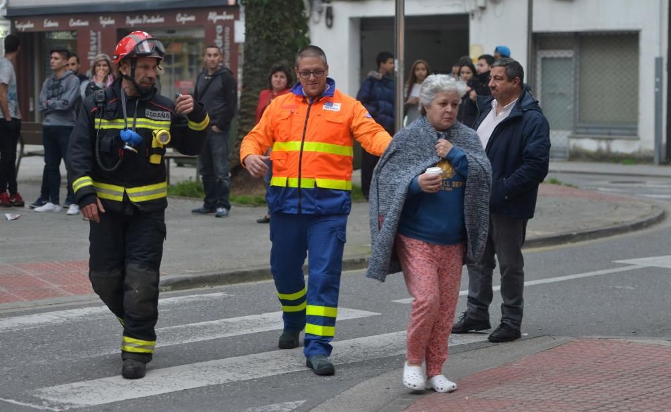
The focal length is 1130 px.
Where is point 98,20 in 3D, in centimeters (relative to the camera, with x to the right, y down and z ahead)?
(-710, -557, 3388)

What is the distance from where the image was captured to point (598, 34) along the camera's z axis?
25.5 m

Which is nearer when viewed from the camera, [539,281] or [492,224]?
[492,224]

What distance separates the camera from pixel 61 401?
5926mm

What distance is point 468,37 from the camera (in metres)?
28.9

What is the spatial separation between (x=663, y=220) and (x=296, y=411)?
10607 mm

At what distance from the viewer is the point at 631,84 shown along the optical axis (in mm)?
25328

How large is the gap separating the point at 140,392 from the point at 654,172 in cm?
1858

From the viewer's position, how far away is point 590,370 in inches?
248

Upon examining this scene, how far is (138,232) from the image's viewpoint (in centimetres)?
657

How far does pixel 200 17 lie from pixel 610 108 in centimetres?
1178

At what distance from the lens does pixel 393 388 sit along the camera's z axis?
6.23 metres

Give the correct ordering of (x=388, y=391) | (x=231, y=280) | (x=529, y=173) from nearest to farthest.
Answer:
(x=388, y=391) < (x=529, y=173) < (x=231, y=280)

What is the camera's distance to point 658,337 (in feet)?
25.4

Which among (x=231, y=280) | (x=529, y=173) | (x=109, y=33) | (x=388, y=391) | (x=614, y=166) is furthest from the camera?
(x=109, y=33)

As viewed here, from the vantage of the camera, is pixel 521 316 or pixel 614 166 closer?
pixel 521 316

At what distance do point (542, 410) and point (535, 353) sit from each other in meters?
1.46

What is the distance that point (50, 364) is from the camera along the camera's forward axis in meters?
6.77

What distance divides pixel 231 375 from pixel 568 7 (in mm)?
20419

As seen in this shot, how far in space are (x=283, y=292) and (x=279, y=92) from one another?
538cm

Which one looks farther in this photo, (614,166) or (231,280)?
(614,166)

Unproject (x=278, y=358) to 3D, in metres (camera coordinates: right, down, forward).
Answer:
(-0.36, 0.95, 7.01)

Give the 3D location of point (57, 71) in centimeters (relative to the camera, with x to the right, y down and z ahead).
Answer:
(-338, -164, 1373)
